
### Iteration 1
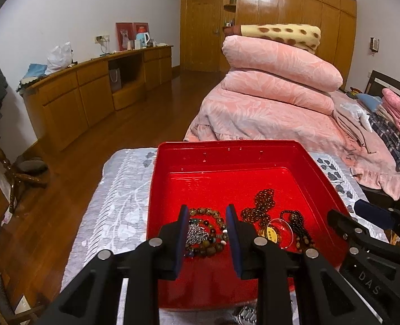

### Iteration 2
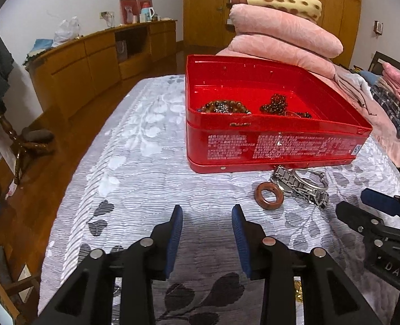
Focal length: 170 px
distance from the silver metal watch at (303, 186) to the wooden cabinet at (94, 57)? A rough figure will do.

169 cm.

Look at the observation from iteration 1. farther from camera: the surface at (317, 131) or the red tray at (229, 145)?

The surface at (317, 131).

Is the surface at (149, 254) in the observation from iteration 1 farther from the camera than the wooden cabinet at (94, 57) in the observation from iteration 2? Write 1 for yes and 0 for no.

0

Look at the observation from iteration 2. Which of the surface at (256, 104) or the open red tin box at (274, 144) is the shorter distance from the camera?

The open red tin box at (274, 144).

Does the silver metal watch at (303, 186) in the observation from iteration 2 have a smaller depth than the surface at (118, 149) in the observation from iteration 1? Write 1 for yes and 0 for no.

1

